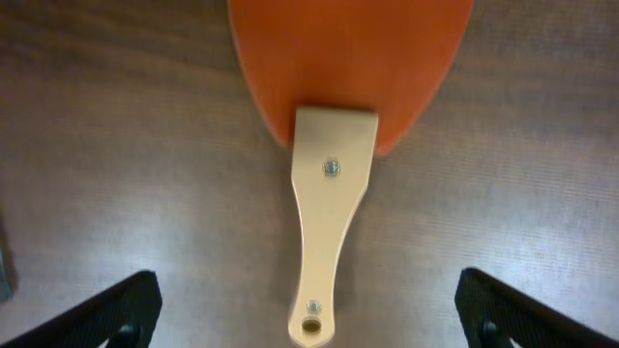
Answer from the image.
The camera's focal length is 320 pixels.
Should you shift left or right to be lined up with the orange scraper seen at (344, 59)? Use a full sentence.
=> To line up with the orange scraper seen at (344, 59), the gripper must shift right.
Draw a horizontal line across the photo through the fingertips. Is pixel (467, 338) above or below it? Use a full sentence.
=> In the photo, pixel (467, 338) is below the fingertips.
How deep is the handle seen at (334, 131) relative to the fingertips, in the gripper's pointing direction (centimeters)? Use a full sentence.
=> The gripper's remaining advance to be level with the handle seen at (334, 131) is 5.5 cm.
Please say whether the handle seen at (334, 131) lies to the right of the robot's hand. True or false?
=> True.
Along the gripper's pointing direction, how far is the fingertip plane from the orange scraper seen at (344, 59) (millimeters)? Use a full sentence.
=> Along the tool axis, the orange scraper seen at (344, 59) sits beyond the tool tip by 64 mm.
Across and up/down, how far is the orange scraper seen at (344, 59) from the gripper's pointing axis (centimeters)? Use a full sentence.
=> To center the orange scraper seen at (344, 59) on the tool axis, the gripper moves 1.5 cm right and 5.8 cm up.
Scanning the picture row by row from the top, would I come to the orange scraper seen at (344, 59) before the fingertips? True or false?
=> True.
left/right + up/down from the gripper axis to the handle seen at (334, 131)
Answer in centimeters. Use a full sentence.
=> The in-plane displacement from the gripper axis to the handle seen at (334, 131) amounts to 1.1 cm right and 3.0 cm up.
